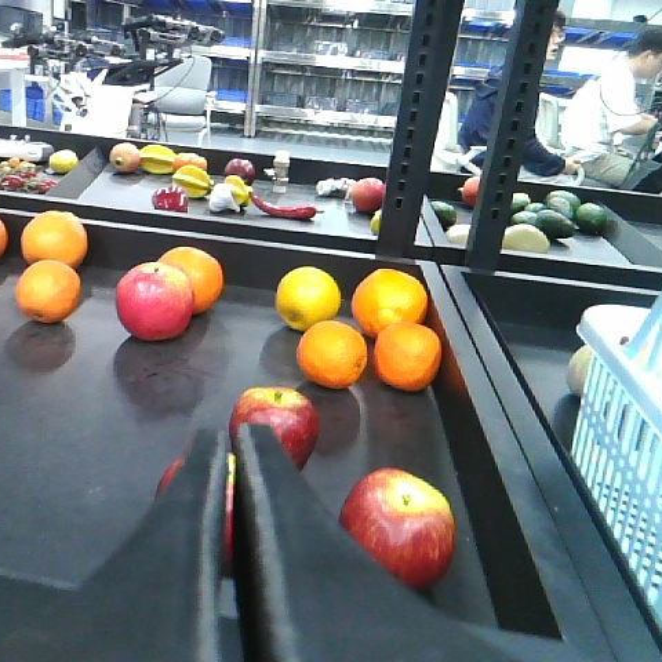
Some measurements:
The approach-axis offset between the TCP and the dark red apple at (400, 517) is 249mm.
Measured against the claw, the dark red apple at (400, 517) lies right.
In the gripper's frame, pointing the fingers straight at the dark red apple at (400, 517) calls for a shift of 111mm to the right and 213mm down.
